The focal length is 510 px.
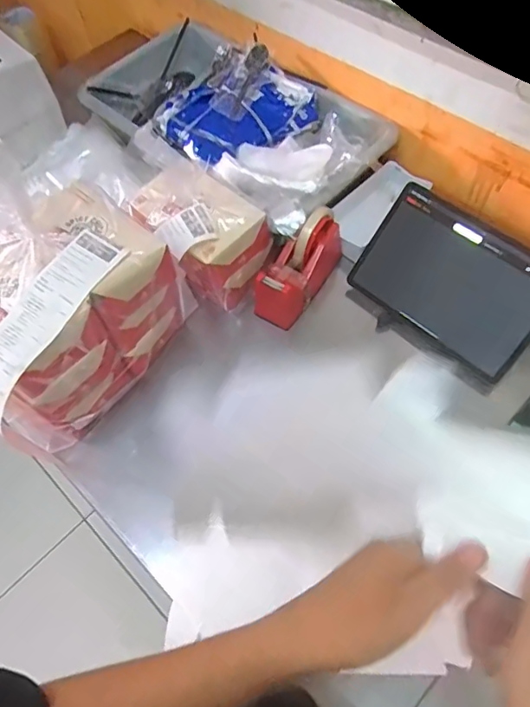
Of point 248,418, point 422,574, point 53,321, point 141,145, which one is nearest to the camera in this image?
point 422,574

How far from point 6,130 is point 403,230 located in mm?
683

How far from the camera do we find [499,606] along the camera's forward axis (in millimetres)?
333

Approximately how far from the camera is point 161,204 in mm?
685

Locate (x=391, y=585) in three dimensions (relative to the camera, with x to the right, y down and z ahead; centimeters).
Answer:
(7.7, 14.1, 31.3)

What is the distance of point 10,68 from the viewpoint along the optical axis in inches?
31.54

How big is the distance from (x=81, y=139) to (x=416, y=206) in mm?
564

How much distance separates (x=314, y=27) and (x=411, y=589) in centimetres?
81.6

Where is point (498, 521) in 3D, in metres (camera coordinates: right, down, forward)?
(0.169, 0.121, 0.372)

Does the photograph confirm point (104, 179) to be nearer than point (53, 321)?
No

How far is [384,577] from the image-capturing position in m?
0.32

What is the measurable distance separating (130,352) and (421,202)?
1.418 feet

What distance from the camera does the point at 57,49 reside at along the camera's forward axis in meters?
1.20

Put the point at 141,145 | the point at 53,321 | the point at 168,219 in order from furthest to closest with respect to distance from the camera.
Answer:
the point at 168,219
the point at 141,145
the point at 53,321

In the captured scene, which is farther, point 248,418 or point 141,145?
point 141,145

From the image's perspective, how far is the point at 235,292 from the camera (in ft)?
2.45

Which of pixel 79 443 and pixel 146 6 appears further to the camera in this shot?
pixel 146 6

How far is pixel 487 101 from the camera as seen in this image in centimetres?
66.7

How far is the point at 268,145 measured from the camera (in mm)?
796

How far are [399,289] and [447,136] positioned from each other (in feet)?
0.81

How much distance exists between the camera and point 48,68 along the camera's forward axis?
3.984ft

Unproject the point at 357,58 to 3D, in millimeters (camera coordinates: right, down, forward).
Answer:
(140, -448, 782)

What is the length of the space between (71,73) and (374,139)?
31.06 inches
